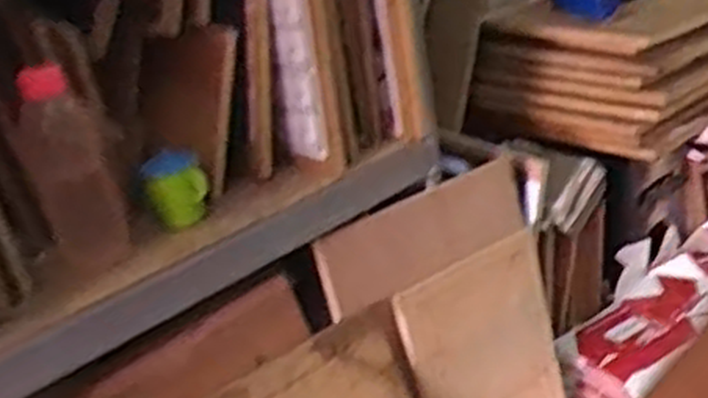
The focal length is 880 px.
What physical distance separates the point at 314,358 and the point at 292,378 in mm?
48

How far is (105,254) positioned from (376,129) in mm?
463

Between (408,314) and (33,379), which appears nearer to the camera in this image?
(33,379)

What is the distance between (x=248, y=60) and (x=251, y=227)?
0.257m

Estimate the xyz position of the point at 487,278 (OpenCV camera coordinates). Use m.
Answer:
(0.237, 0.140, 1.549)

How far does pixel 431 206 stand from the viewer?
1.532 meters

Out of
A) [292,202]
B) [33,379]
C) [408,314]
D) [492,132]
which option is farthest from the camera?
[492,132]

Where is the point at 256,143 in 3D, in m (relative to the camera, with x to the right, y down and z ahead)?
(-0.157, -0.090, 1.458)

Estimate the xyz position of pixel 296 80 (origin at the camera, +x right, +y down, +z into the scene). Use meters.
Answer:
(-0.084, -0.177, 1.342)

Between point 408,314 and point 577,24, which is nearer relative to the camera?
point 408,314

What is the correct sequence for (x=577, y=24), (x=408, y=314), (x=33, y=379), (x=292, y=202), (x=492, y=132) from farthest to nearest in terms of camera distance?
(x=492, y=132) > (x=577, y=24) > (x=408, y=314) > (x=292, y=202) > (x=33, y=379)

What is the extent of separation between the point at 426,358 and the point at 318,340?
0.718 feet

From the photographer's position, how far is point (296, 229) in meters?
1.369

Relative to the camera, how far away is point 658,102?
162.8cm

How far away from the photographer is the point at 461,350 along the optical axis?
1548 mm

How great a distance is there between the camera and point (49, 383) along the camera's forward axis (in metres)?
1.182

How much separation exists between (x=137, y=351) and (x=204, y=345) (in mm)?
138

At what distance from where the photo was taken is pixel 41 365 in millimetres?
1147

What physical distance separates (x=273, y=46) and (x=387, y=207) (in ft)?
1.085

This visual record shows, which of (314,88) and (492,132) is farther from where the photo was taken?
(492,132)

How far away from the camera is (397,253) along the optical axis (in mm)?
1528

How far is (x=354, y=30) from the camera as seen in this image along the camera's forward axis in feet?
4.409

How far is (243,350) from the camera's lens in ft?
4.671
